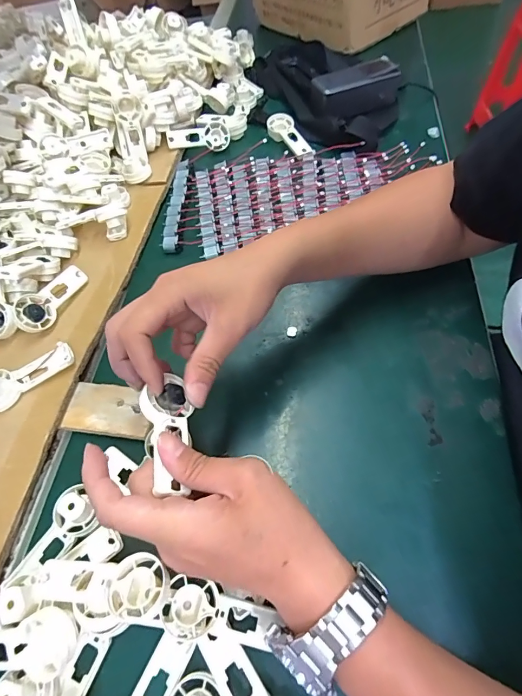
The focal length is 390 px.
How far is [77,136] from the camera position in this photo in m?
0.539

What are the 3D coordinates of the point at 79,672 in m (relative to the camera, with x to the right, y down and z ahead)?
(-0.127, 0.227, 0.273)

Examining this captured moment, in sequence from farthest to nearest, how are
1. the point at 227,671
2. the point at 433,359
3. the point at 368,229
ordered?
1. the point at 433,359
2. the point at 368,229
3. the point at 227,671

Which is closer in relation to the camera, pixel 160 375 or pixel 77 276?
pixel 160 375

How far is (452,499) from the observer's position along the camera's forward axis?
31.7 cm

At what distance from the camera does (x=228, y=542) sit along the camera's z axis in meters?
0.215

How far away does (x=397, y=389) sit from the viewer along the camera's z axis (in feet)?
1.227

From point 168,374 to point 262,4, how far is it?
929 millimetres

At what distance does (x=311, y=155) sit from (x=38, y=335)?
42.7 cm

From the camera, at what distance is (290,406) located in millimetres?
375

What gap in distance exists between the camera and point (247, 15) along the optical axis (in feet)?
3.163

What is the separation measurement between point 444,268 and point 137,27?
66.3 centimetres

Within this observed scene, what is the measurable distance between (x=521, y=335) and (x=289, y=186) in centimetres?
34.4

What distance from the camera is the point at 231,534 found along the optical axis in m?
0.216

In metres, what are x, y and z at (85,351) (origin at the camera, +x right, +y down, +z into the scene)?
(-0.180, 0.004, 0.400)

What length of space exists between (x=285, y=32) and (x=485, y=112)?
57.89 inches

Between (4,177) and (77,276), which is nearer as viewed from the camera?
(77,276)

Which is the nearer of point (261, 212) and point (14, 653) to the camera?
point (14, 653)

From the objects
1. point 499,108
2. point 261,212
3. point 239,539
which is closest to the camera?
point 239,539

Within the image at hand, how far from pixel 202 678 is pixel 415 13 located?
3.585 ft

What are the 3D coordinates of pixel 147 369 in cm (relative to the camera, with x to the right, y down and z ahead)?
(-7.9, 1.5, 27.1)

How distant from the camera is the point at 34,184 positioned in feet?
1.703

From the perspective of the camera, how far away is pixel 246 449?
0.358m
